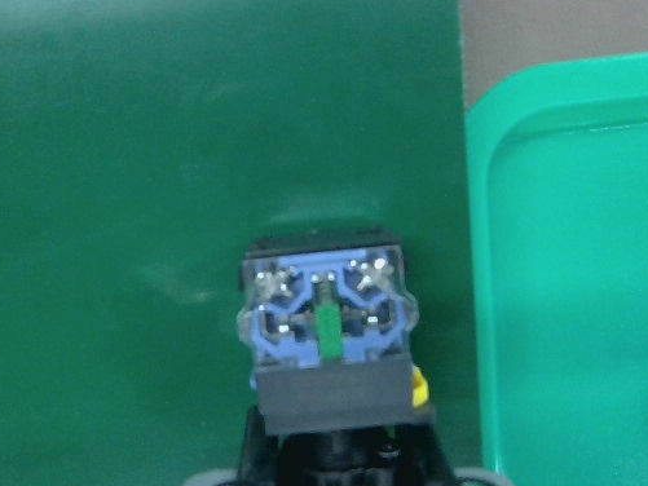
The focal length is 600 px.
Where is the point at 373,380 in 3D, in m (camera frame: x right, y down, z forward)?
(0.011, 0.031, 0.138)

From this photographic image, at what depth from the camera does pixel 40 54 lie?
0.523 ft

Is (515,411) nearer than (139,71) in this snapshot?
No

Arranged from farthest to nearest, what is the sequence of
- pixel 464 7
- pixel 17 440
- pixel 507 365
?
pixel 507 365
pixel 464 7
pixel 17 440

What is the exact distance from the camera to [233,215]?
172 millimetres

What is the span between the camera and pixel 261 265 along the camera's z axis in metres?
0.144

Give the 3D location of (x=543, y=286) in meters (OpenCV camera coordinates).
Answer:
(0.089, 0.017, 0.247)

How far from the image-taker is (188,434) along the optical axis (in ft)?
0.607

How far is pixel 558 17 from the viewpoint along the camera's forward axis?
22.9 cm

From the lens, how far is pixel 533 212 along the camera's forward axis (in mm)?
239

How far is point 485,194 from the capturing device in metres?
0.221

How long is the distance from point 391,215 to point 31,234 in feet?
0.343

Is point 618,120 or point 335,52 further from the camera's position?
point 618,120

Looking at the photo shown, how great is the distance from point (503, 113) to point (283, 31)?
9.0 cm

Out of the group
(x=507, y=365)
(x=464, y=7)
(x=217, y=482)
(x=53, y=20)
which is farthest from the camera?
(x=507, y=365)

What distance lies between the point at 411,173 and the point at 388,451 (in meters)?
0.078

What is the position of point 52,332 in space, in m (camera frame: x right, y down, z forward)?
(-0.080, 0.027, 0.174)

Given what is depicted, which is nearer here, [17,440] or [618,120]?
[17,440]

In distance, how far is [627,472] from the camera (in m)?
0.268

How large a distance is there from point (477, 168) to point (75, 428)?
0.157 metres

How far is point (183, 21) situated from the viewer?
0.528 feet

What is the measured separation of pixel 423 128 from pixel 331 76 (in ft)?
0.103
